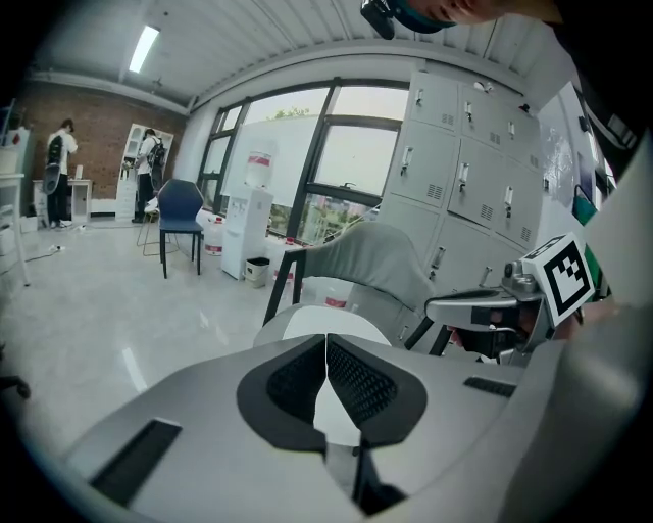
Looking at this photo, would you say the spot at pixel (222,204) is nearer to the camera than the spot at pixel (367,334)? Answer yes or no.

No.

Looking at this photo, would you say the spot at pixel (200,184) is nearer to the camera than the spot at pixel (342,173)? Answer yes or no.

No.

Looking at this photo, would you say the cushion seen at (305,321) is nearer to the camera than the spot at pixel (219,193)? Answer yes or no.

Yes.

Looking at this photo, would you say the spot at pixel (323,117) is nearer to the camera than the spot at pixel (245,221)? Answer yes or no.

No.

